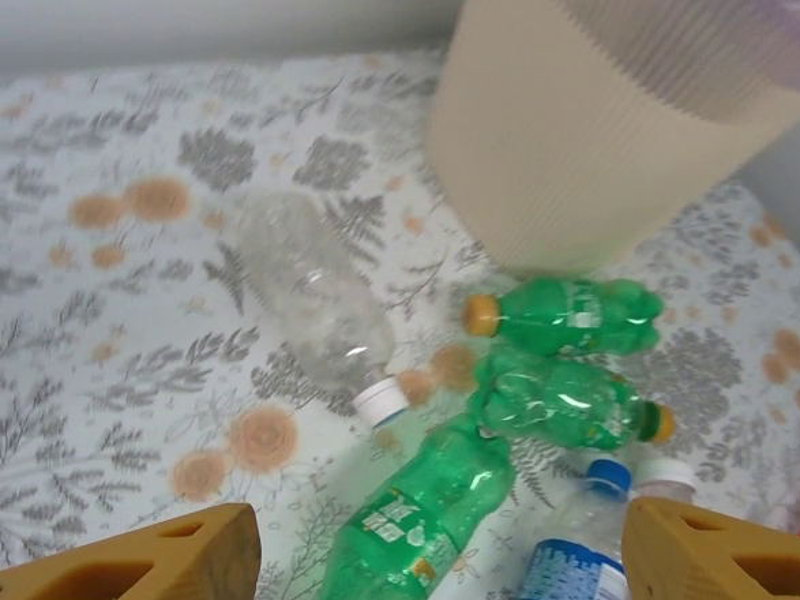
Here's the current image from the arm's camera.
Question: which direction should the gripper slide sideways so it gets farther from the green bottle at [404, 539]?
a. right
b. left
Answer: a.

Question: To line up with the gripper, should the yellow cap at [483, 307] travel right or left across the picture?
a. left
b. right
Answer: a.

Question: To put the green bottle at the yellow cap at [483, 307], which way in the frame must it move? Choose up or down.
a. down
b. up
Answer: b.

